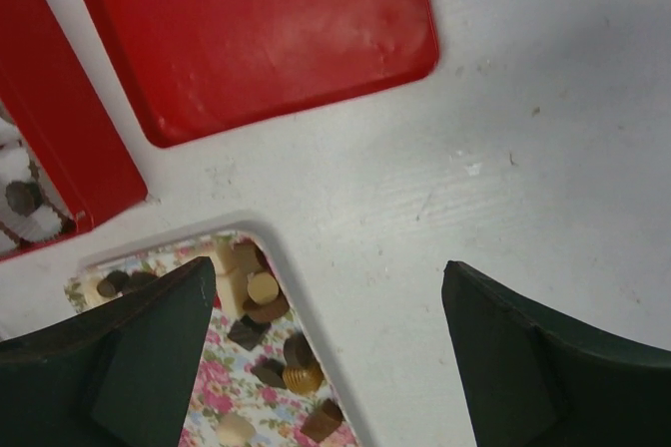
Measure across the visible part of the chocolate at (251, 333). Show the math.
Actual span ≈ 2.5 cm
Opposite edges: (234, 324), (261, 339)
Span in the image = √((261 − 234)² + (339 − 324)²) = 31 px
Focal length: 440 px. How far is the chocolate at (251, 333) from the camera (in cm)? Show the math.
Distance = focal length × actual span ÷ span in the image = 440 × 2.5 ÷ 31 = 35.5 cm
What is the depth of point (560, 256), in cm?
25.8
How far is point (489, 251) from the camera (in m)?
0.270
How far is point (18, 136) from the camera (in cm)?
31.3
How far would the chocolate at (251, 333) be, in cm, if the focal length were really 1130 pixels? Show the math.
Distance = focal length × actual span ÷ span in the image = 1130 × 2.5 ÷ 31 = 91.1 cm
